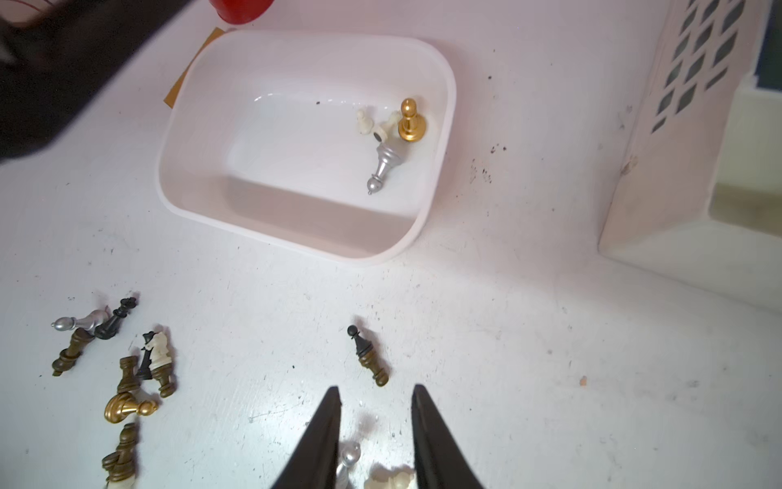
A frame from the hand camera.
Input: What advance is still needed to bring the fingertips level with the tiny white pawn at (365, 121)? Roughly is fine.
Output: Approximately 9 inches
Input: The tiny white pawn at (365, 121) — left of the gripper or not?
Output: Yes
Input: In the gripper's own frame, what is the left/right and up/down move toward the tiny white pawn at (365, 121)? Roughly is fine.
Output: Left by 1 inch, then up by 3 inches
